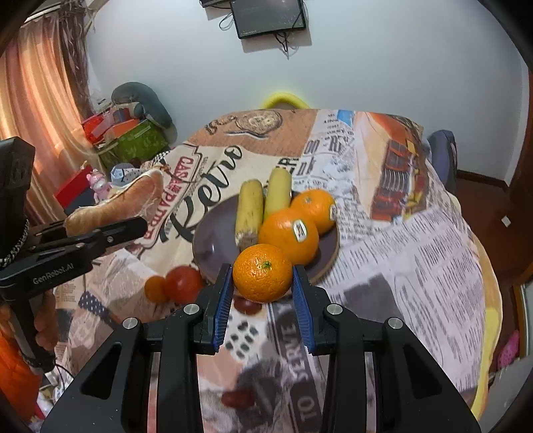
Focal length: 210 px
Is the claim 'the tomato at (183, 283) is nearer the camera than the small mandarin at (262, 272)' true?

no

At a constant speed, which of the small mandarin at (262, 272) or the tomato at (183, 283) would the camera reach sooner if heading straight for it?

the small mandarin

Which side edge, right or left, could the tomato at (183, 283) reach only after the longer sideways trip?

right

